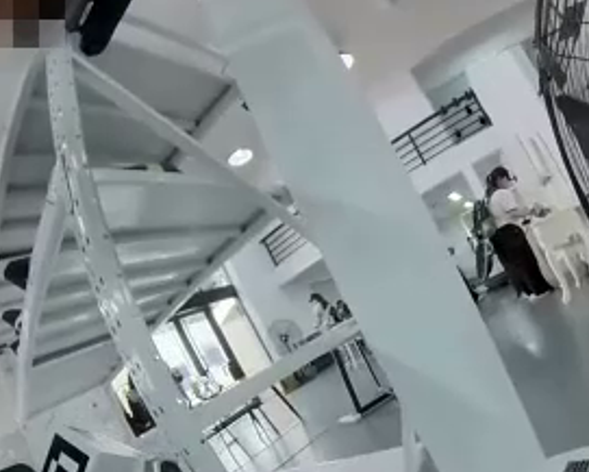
Could you check which is nearer to the camera, the surface at (577, 240) or the surface at (370, 242)?
The surface at (370, 242)
I want to know how far the surface at (224, 399) is from the camera. Measure in cm. Roughly is fine. Don't use digits.
Forty-eight centimetres
The surface at (403, 96) — depth? Measure in cm. Roughly is fine. Don't use digits.
Five hundred ninety-nine centimetres
The surface at (305, 433) — depth? Measure in cm. Roughly is fine. Don't use digits.
Two hundred seventy-eight centimetres
Check which of the surface at (516, 462) and the surface at (257, 90) is farther from the camera.
The surface at (257, 90)
Distance between the surface at (516, 462) and the surface at (305, 433) please
Measure in cm. Roughly is fine. Don't use digits.
Two hundred sixty-seven centimetres
